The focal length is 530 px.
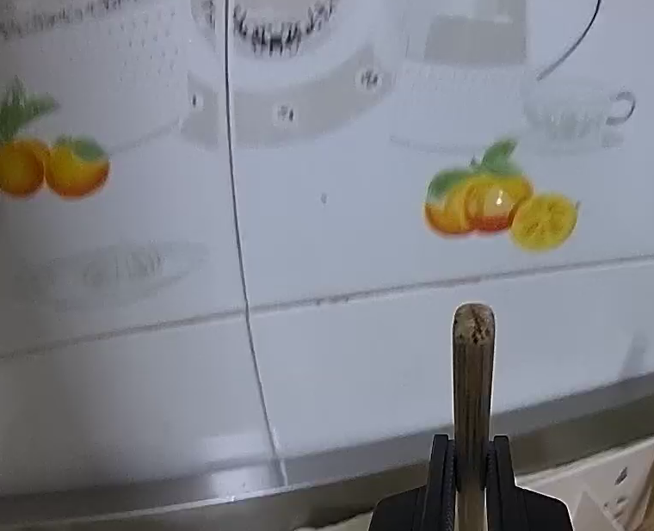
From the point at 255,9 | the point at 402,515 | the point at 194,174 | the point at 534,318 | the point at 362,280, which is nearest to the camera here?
the point at 402,515

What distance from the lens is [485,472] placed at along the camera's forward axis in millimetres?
106

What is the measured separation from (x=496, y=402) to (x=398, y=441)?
7.5 centimetres

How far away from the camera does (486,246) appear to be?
293 mm

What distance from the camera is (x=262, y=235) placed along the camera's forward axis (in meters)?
0.268

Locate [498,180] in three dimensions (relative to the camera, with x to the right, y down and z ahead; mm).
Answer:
(92, -48, 277)

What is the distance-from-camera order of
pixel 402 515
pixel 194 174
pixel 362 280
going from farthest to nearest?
pixel 362 280
pixel 194 174
pixel 402 515

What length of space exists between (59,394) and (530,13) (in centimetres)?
33.2

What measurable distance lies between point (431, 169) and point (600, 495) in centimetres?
21.8

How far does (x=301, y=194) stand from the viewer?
26.2cm

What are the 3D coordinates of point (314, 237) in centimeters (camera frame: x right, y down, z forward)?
(-0.7, -1.4, 27.3)

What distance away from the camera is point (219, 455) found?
12.61 inches

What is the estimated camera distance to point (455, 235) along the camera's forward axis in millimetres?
287

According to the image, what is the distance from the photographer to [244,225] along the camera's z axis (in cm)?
26.3

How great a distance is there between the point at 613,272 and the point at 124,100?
1.022 feet

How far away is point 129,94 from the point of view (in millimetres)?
226

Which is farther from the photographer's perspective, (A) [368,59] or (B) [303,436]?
(B) [303,436]

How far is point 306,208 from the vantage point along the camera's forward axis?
266mm

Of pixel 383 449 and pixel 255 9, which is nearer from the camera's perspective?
pixel 255 9

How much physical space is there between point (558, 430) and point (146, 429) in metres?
0.277

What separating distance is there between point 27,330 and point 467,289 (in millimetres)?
257

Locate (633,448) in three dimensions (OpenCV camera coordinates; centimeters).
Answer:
(17.9, 10.9, 26.3)

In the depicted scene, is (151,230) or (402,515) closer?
(402,515)
